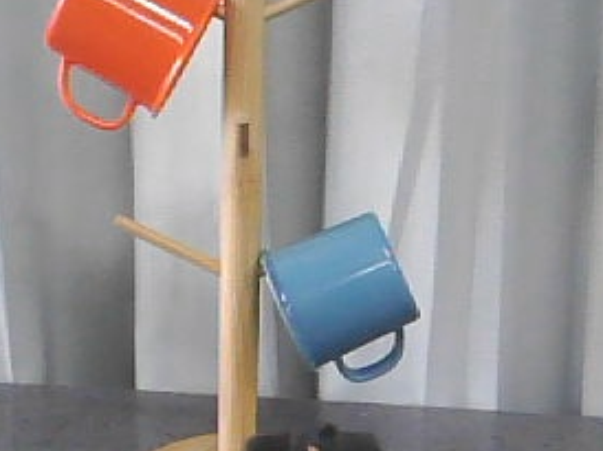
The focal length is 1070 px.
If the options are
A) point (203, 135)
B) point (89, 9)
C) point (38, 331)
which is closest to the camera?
point (89, 9)

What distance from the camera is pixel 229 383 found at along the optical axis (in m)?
0.597

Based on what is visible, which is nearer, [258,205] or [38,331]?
[258,205]

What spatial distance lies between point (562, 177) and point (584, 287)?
7.9 cm

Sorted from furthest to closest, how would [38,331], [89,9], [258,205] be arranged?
[38,331] > [258,205] > [89,9]

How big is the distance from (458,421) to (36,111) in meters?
0.357

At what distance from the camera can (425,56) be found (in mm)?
680

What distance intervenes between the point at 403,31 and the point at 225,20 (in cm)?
16.8

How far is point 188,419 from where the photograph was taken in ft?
2.378

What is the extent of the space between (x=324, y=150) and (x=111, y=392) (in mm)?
229

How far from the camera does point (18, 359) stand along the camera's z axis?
0.778m

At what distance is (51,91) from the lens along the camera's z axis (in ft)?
2.454

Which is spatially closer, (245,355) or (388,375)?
(245,355)

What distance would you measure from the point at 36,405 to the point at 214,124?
23.0 cm

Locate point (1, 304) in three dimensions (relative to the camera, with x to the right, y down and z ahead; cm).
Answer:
(-21.1, 5.6, 76.3)

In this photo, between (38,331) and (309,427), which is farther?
(38,331)

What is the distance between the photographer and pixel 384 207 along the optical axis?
71.4 cm

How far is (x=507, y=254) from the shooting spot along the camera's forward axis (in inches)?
28.57

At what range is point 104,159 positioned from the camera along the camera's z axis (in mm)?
774

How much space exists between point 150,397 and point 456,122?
0.287 metres

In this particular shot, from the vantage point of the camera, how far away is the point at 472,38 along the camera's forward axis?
680 millimetres

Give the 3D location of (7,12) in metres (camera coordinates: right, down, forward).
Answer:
(-0.190, -0.138, 0.709)

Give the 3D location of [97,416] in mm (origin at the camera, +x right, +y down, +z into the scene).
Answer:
(-137, 129, 728)
